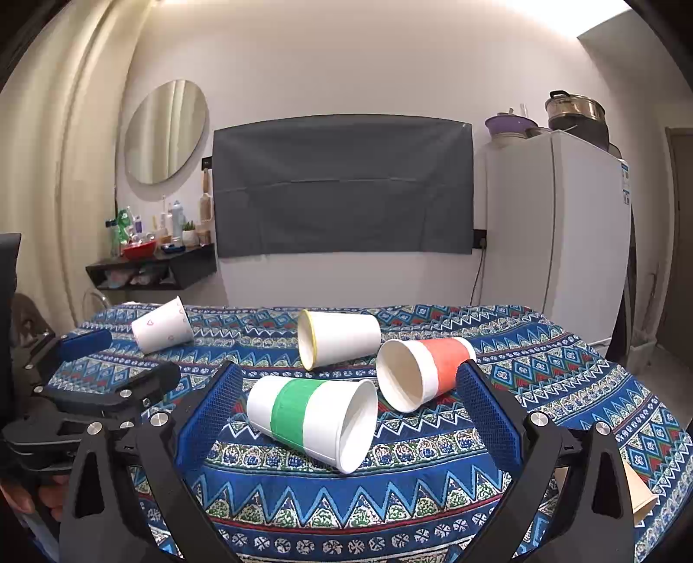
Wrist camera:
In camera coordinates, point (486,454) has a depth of 16.8cm.
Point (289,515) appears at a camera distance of 12.8cm.
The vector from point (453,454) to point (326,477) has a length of 10.5cm.
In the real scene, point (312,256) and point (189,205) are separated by 64.4cm, point to point.
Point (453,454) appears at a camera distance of 17.6cm.
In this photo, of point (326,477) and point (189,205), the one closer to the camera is point (326,477).
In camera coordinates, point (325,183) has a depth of 101.9cm.
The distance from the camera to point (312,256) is 110.3cm.
